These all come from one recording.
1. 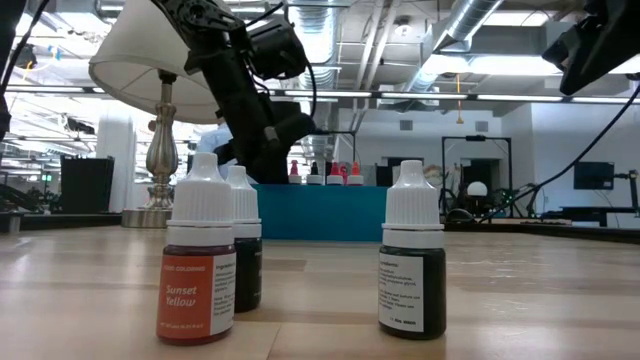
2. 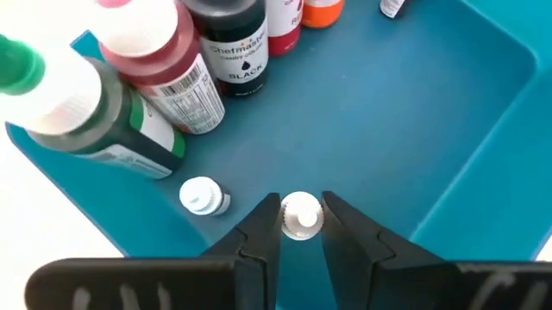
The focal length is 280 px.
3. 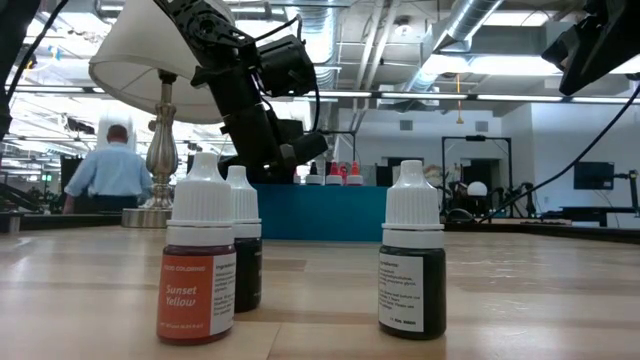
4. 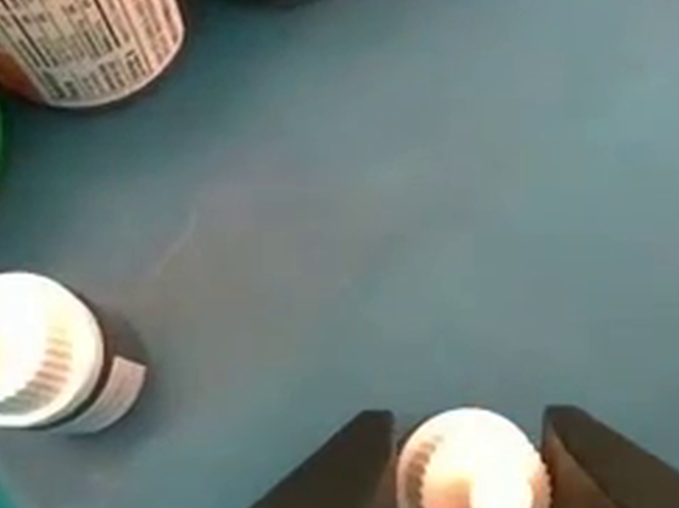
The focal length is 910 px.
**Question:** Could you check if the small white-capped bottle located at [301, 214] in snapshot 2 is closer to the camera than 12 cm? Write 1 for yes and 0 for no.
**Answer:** 1

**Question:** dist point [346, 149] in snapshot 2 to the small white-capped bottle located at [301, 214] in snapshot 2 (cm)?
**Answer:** 8.9 cm

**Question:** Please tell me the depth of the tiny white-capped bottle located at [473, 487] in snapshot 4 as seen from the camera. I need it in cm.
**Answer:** 9.0 cm

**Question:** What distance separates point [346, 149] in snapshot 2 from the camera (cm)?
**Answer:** 17.2 cm

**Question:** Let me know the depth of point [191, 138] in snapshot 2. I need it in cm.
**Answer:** 17.0 cm

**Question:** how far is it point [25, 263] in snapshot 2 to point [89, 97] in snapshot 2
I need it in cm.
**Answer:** 13.5 cm

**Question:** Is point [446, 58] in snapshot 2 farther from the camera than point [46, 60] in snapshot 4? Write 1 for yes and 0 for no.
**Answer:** 1

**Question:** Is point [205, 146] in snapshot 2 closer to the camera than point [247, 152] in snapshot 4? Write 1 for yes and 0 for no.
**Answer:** 0

